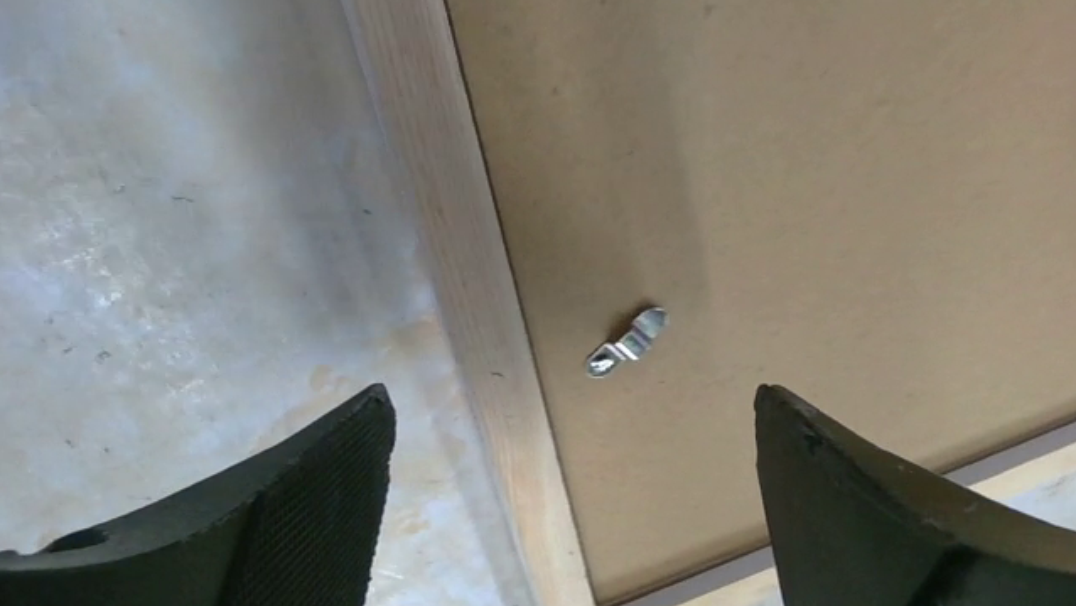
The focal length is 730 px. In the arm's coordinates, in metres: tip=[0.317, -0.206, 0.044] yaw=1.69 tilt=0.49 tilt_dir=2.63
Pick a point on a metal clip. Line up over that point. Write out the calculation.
Metal clip: at (626, 345)
Where the gripper would land: (537, 337)
Gap right in the picture ≈ 0.022 m
Gap up in the picture ≈ -0.006 m
Picture right, in the arm's axes = (cos(yaw), sin(yaw)) = (cos(1.69), sin(1.69)) = (-0.119, 0.993)
Picture up, in the arm's axes = (-sin(yaw), cos(yaw)) = (-0.993, -0.119)
Move = gap right × picture right + gap up × picture up = 0.022 × (-0.119, 0.993) + (-0.006) × (-0.993, -0.119) = (0.003, 0.023) m
Target = tip + move = (0.317, -0.206) + (0.003, 0.023) = (0.320, -0.183) m
Length of the move = √(0.003² + 0.023²) = 0.023 m
Lined up before moving (within 0.02 m)? 0.023 ≥ 0.02, so no
